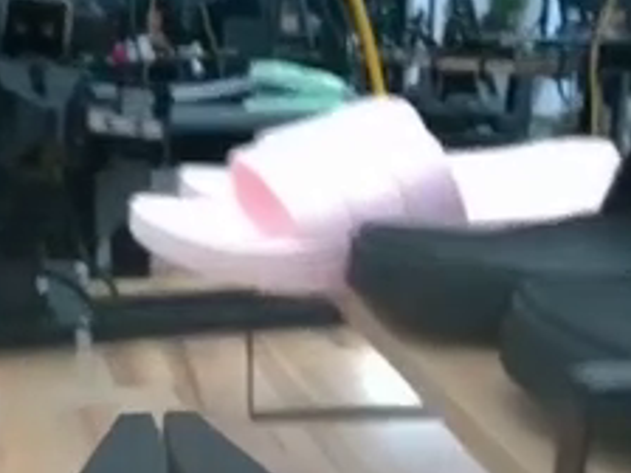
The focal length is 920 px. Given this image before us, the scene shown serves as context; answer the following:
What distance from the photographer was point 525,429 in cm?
26.5

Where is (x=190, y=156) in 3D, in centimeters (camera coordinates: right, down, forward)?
(-15.1, -9.6, 109.3)

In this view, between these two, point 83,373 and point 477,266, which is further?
point 83,373

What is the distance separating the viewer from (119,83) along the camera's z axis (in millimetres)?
589

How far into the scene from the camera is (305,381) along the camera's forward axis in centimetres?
67.8

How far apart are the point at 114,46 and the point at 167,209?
0.980 feet

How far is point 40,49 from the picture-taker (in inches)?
22.44

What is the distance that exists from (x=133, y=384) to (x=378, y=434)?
0.180m

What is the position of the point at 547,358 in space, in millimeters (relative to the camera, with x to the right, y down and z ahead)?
(57, 32, 255)

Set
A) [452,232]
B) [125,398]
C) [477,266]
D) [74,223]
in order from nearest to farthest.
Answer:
1. [477,266]
2. [452,232]
3. [125,398]
4. [74,223]

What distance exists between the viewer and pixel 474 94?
5.112 meters

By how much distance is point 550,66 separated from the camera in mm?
4925

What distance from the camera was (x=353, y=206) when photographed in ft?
1.263

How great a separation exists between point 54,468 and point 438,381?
30.5 centimetres

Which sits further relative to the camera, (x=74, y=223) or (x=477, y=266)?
(x=74, y=223)

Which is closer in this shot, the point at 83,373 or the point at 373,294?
the point at 373,294

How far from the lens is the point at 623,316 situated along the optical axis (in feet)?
0.863

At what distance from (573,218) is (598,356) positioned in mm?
173

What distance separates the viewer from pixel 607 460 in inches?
8.88

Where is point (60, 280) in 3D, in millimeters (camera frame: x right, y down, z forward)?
(-218, 37, 761)

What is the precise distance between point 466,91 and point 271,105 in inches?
161.57

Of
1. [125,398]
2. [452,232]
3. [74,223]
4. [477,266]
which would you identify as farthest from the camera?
[74,223]

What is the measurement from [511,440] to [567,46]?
473.1cm
